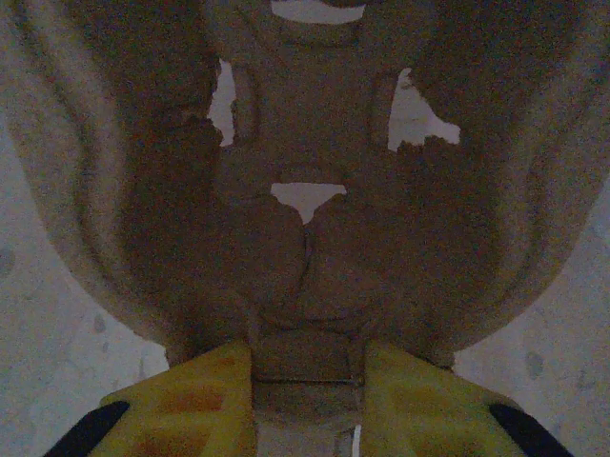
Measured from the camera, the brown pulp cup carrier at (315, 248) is 9.9 cm away.
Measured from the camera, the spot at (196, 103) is 9.0 cm away.
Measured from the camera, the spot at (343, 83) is 10.0 cm away.
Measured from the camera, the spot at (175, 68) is 8.1 cm away.
